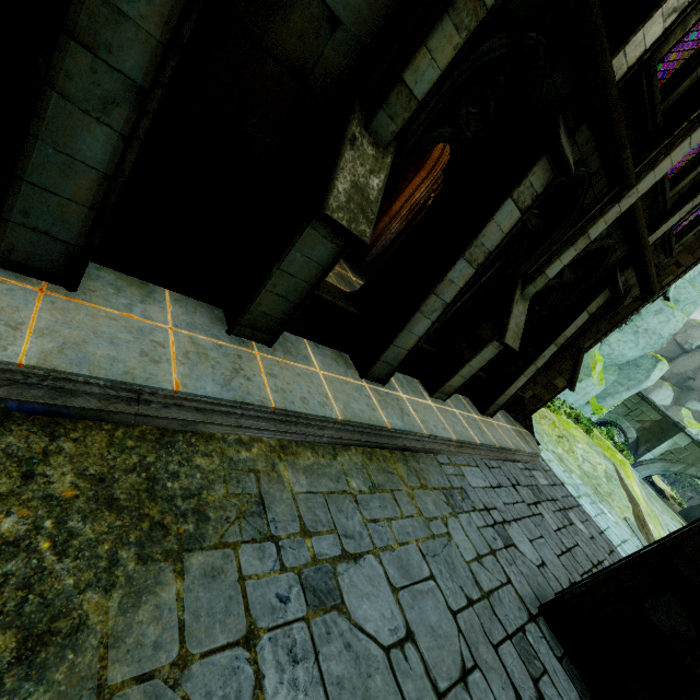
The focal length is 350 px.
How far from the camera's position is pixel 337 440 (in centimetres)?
492

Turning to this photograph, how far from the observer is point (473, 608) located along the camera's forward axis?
4.28m

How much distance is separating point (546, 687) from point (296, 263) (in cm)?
585

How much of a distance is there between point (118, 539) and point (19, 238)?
262 centimetres

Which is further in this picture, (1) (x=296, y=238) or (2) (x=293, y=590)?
(1) (x=296, y=238)

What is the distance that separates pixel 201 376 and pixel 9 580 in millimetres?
2027

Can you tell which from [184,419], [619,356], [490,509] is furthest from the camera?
[619,356]

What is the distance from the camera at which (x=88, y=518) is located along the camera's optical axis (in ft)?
7.93

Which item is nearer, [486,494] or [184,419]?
[184,419]

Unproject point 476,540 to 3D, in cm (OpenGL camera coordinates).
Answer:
(197, -297, -545)

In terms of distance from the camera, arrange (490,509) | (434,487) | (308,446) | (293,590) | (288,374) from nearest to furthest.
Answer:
(293,590) → (308,446) → (288,374) → (434,487) → (490,509)

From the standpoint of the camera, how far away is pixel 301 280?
444cm

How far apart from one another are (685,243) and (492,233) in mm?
8027

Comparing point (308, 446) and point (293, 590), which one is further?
point (308, 446)

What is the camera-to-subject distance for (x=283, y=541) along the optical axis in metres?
3.26

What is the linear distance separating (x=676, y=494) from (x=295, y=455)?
5794 centimetres

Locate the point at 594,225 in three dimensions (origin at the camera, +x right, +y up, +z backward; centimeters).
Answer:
(469, 238, -671)

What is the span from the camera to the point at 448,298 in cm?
604

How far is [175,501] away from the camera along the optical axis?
2.89m

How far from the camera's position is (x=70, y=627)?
2.00 m

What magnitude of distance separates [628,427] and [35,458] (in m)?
36.3

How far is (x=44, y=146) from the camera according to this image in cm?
271

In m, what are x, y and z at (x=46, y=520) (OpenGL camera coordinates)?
(-1.96, -1.10, -2.26)
